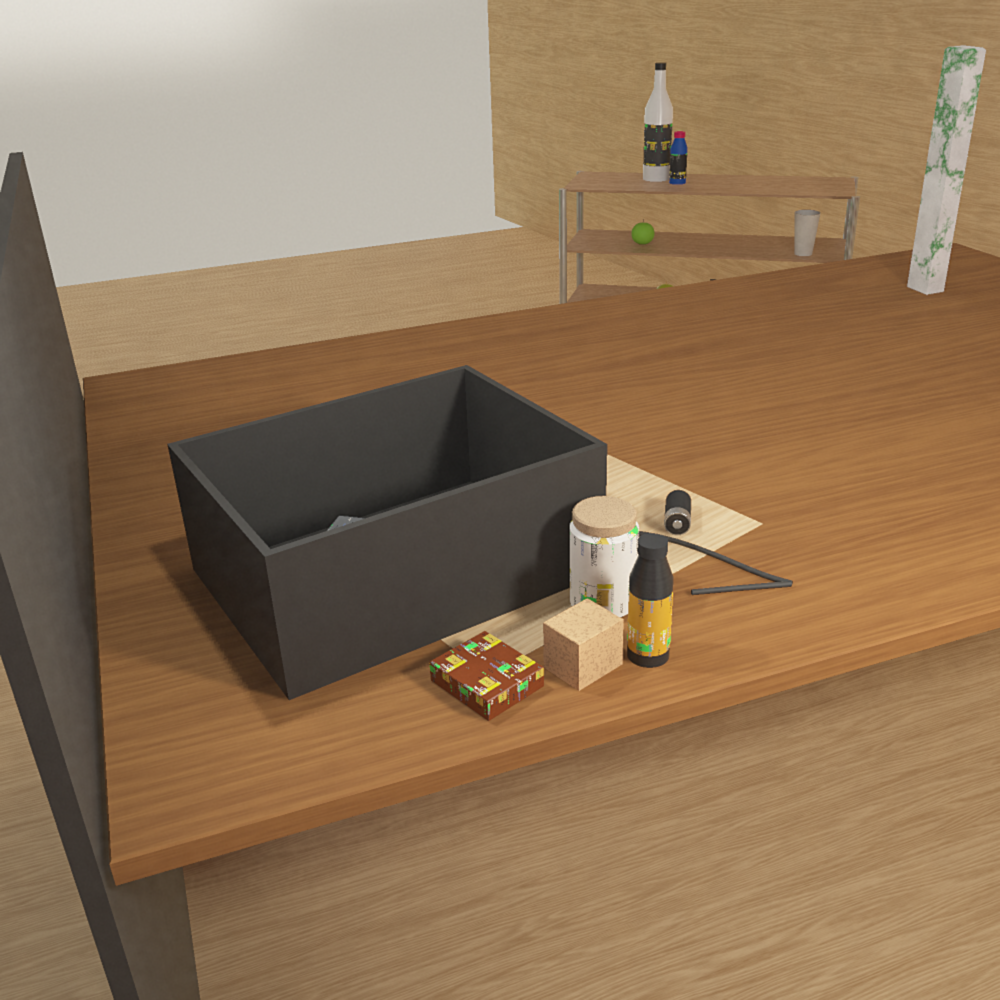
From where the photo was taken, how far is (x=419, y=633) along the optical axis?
3.631ft

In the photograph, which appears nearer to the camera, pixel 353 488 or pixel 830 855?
pixel 353 488

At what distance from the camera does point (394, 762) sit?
0.96 meters

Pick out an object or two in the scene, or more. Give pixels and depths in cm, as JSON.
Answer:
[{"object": "bottle", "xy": [650, 603], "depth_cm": 103.5}]

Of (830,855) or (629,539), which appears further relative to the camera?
(830,855)

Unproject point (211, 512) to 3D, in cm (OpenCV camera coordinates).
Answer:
(-30.4, 1.3, 109.8)

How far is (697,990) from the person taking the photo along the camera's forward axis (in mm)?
1638

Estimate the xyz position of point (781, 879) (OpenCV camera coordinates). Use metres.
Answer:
(0.492, 0.664, 1.821)

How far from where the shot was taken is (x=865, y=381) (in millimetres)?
1711

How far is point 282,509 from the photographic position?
129.5 centimetres

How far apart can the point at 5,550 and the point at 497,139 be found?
5.52 metres

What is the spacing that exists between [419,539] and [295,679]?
18.6cm

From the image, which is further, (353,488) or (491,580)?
(353,488)

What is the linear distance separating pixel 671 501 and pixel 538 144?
4.57 meters

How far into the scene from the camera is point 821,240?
292.0cm

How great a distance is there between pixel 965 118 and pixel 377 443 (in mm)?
1346

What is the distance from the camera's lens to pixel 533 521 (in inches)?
44.62

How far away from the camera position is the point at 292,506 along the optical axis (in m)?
1.30
